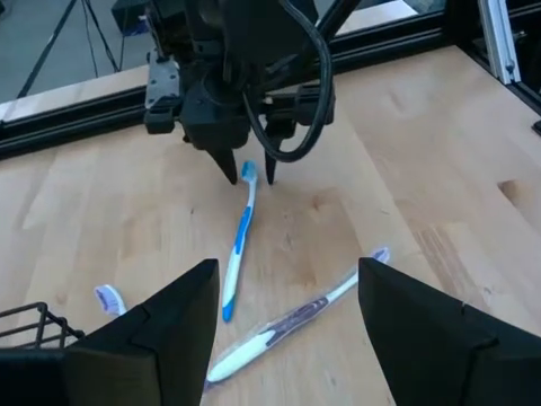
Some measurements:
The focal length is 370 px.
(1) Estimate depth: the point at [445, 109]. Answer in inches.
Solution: 17.3 inches.
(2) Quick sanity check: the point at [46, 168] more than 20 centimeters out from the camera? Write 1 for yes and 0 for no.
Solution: 1
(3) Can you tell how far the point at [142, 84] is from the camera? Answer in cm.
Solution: It's roughly 60.3 centimeters from the lens.
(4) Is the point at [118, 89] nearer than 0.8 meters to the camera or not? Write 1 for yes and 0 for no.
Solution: 1
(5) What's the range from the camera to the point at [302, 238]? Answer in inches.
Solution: Close to 13.7 inches.
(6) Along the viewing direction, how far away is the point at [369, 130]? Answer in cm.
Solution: I'd say 43.6 centimeters.
